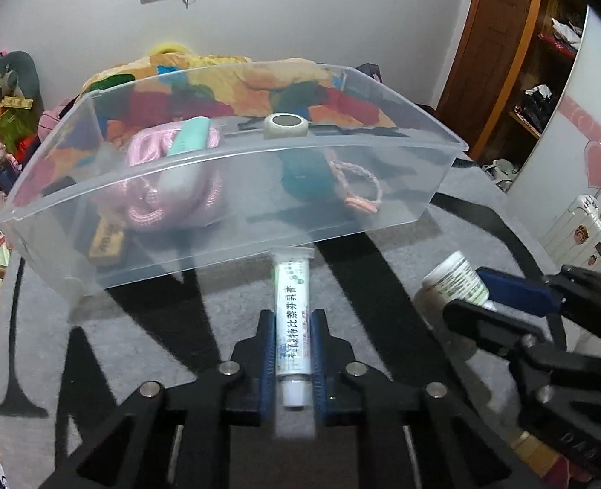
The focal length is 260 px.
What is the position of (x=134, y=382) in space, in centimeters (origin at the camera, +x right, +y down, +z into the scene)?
(-7.9, 6.6, 9.4)

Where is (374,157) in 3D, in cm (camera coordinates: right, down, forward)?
(3.6, -4.2, 11.9)

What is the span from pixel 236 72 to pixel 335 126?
0.12 metres

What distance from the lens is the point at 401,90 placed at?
1815 mm

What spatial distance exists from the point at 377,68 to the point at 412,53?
1.789ft

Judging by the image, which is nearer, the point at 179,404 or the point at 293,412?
the point at 179,404

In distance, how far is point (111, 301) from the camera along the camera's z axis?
0.384 ft

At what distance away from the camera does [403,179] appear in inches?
5.57

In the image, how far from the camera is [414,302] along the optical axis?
142 millimetres

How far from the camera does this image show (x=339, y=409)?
63 millimetres

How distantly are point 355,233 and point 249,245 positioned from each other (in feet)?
0.23

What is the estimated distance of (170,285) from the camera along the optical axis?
13.0 centimetres

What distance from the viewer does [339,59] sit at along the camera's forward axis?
1.49 metres

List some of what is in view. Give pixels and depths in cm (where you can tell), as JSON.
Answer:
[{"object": "white ointment tube", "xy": [292, 318], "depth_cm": 11.8}, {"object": "clear plastic bin", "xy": [225, 229]}]

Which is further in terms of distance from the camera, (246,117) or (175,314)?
(246,117)

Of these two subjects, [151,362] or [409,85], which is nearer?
[151,362]

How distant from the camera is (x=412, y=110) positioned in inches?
6.46
